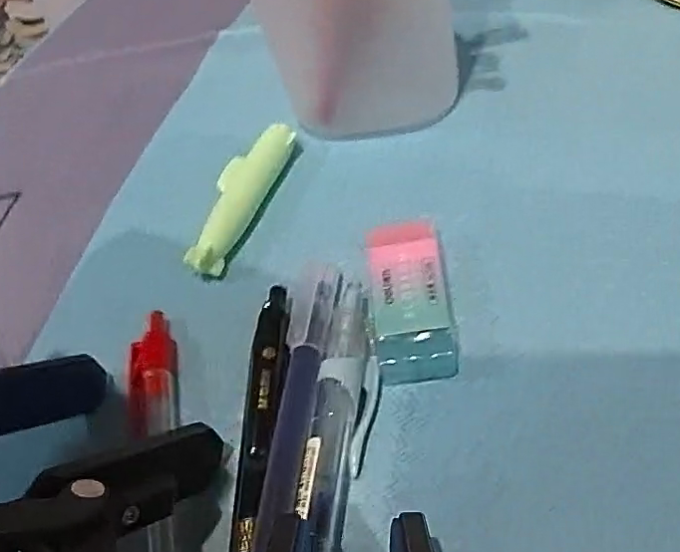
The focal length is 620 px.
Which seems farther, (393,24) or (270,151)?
(270,151)

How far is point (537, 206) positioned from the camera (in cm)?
18.8

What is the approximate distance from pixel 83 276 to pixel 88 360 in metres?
0.06

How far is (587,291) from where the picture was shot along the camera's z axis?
0.17m

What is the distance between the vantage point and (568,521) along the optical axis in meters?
0.13

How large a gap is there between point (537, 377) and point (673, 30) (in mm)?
198

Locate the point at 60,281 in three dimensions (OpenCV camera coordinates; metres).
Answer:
(-0.106, -0.001, 0.216)

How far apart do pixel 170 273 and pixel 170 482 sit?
91 millimetres

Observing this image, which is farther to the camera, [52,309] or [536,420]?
[52,309]

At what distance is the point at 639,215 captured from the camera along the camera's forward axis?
0.584ft

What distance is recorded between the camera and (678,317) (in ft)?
0.50

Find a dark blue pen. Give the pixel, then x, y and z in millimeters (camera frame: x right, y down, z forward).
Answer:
[298, 411], at (-10, 33, 150)

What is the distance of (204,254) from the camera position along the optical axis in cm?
19.4

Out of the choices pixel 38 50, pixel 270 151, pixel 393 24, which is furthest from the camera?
pixel 38 50

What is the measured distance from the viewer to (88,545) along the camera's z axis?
96 mm

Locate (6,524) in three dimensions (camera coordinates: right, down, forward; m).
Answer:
(-0.058, 0.040, 0.088)

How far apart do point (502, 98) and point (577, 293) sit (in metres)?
0.10

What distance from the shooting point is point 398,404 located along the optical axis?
156 millimetres
